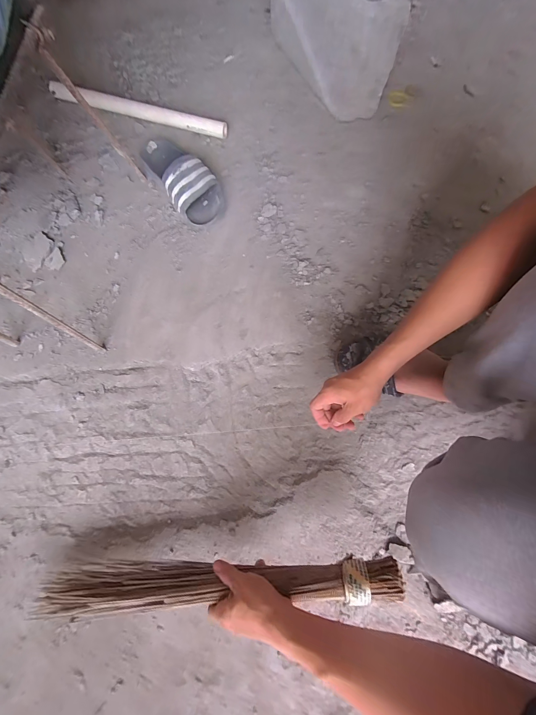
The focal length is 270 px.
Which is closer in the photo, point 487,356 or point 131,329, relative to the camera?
point 487,356

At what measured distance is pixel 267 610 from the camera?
0.321m

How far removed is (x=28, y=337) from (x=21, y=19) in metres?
0.473

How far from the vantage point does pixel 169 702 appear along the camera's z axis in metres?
0.407

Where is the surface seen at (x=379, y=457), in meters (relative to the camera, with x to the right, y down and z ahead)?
(0.206, 0.185, 0.503)

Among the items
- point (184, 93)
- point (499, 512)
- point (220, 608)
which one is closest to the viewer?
point (499, 512)

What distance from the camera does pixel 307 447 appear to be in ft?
1.663

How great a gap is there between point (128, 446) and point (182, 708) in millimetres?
394

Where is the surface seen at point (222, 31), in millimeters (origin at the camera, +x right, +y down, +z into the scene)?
(-126, -908, 755)

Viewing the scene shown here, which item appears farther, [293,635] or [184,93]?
[184,93]

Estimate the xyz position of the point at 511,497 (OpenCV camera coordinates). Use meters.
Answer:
(0.194, 0.112, 0.216)

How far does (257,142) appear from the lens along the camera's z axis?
67.5 cm

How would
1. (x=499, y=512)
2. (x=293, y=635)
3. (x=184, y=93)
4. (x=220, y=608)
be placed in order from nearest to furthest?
(x=499, y=512)
(x=293, y=635)
(x=220, y=608)
(x=184, y=93)

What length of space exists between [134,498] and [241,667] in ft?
1.007

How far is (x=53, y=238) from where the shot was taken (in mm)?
597

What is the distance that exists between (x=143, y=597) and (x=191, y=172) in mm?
746

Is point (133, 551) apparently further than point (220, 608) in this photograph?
Yes

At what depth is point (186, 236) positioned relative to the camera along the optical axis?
1.982ft

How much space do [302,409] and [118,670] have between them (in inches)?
19.71

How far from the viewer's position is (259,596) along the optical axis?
33.7cm

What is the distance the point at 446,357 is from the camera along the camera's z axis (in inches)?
21.75

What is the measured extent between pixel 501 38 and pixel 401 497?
49.03 inches

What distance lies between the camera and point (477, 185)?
2.160 feet
